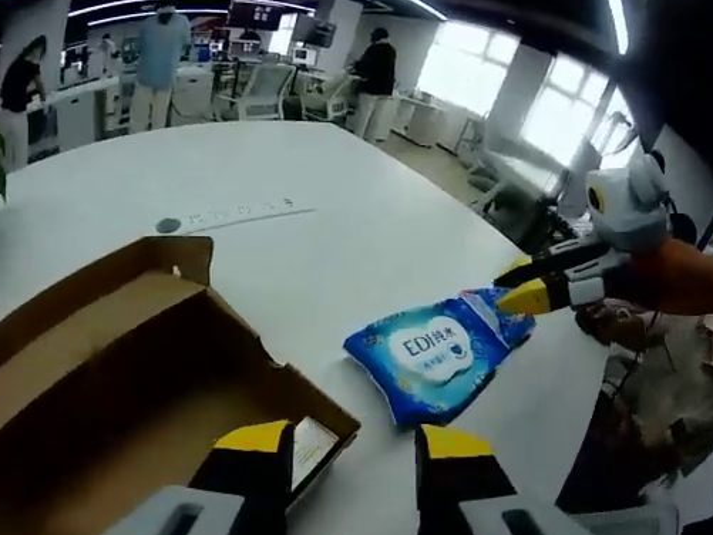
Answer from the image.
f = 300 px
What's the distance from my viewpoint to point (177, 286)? The camera is 221 millimetres from point (177, 286).
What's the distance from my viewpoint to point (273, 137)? The camera is 788 millimetres from point (273, 137).
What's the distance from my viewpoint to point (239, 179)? The camera is 537 millimetres from point (239, 179).
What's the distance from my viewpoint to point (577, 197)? The camera is 736 millimetres from point (577, 197).
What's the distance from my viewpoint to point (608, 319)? The camera is 462 millimetres from point (608, 319).
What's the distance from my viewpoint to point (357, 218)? The camera is 535 millimetres from point (357, 218).
